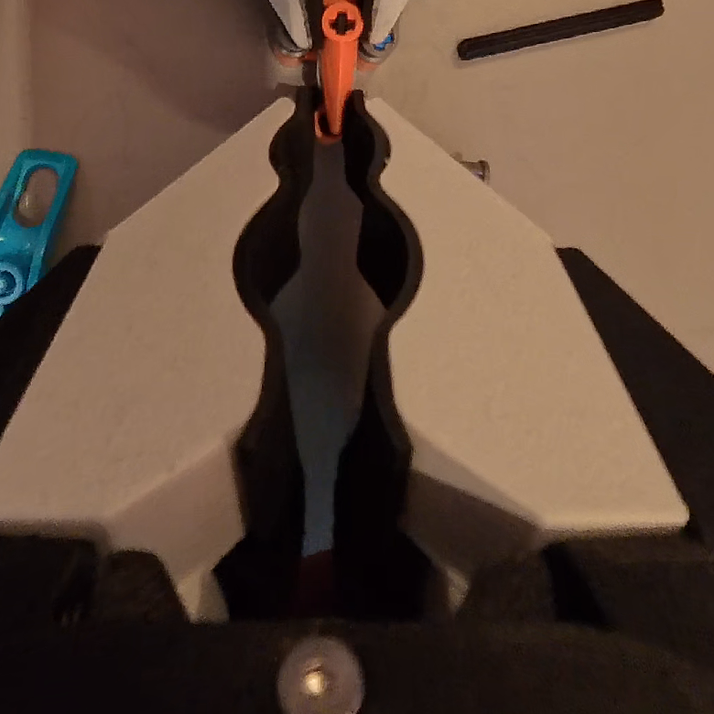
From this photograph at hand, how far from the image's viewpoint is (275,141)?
0.110m

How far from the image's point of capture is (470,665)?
58mm

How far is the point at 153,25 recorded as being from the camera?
5.46 inches

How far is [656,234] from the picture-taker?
16.4 centimetres
